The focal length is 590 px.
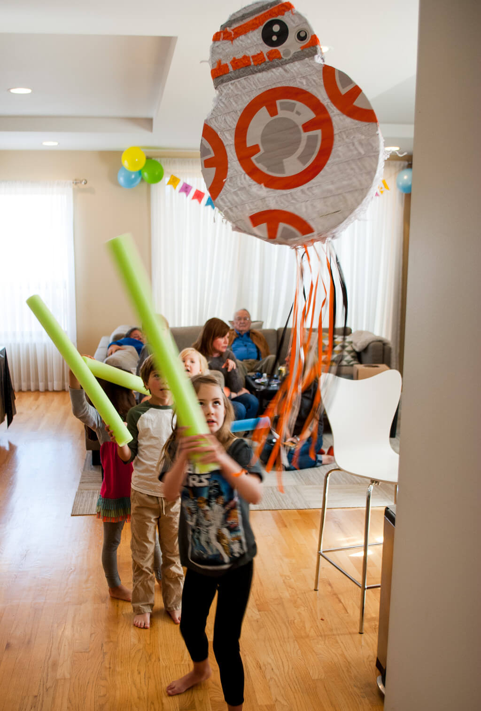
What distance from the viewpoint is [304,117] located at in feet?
1.94

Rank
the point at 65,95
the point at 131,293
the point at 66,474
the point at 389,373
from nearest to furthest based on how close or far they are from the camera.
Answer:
the point at 131,293
the point at 389,373
the point at 66,474
the point at 65,95

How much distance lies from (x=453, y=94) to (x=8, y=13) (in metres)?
2.53

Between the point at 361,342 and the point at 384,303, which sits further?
the point at 384,303

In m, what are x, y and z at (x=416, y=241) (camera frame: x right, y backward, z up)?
(0.37, -1.23, 0.24)

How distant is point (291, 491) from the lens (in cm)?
357

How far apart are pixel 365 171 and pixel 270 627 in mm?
1994

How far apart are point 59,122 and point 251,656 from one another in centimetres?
493

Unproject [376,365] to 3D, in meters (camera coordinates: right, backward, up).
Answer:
(1.17, -5.05, -0.09)

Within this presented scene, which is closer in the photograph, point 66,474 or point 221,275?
point 66,474

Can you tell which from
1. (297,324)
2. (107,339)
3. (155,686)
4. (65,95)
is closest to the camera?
(297,324)

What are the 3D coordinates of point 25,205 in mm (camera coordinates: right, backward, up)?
(-2277, -6211, 1590)

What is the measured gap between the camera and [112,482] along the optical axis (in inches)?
88.0

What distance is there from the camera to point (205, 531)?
1388 mm

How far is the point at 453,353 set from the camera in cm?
114

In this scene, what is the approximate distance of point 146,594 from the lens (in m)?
2.18

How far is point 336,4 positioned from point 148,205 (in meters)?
4.14

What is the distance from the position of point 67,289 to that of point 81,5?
396cm

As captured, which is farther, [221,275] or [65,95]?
[221,275]

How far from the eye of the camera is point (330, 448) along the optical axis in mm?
4227

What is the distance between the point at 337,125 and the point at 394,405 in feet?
6.69

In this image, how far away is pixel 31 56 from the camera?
12.3ft

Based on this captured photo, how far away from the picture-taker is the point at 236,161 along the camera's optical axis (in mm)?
626
